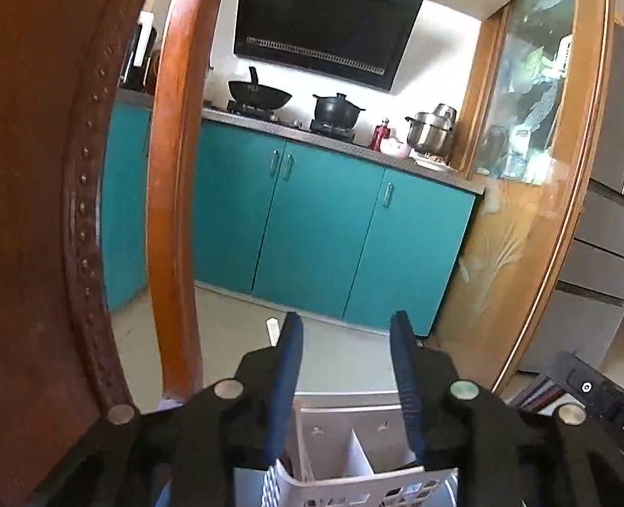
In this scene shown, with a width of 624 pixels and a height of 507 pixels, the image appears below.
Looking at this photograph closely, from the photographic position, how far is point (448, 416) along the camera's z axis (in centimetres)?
7.9

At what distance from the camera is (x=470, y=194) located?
1.44 meters

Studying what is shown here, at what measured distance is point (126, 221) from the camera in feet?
3.59

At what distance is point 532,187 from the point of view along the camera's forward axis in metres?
1.06

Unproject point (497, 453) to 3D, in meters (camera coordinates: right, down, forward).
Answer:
(0.038, 0.043, 0.061)

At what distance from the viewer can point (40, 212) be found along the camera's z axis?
5.24 inches

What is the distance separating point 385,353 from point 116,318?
43.89 inches

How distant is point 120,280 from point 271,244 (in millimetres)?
646

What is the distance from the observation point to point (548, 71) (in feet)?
3.35

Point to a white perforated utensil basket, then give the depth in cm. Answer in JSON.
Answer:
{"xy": [353, 506], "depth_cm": 22.0}

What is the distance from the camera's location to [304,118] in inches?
69.36

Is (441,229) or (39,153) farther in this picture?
(441,229)

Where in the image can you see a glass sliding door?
(535,146)

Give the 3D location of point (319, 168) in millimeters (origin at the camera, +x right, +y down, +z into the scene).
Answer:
(30, -341, 1436)

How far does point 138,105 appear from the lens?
3.030 ft

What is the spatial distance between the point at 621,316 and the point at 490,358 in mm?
1098

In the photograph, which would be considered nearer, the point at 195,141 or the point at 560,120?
the point at 195,141

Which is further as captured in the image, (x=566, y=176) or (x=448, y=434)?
(x=566, y=176)

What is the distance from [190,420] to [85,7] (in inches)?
7.28
